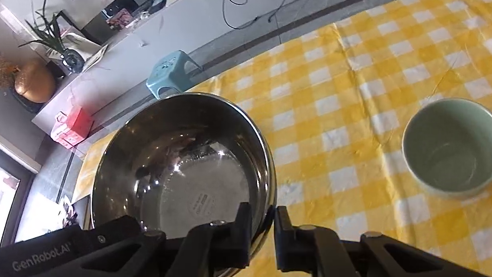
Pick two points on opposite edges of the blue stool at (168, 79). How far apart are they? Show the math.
Actual size ~ 24.3 cm
Edge pixels: (154, 95), (190, 58)
Apparent size = sqrt((190 - 154)**2 + (95 - 58)**2) = 52 px
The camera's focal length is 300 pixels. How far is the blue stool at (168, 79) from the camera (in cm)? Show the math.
Distance = focal length * actual size / apparent size = 300 * 24.3 / 52 = 140.2 cm
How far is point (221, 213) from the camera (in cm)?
17.2
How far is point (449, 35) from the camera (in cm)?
34.4
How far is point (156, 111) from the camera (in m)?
0.184
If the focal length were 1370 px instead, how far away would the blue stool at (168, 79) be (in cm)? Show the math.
Distance = focal length * actual size / apparent size = 1370 * 24.3 / 52 = 640.2 cm
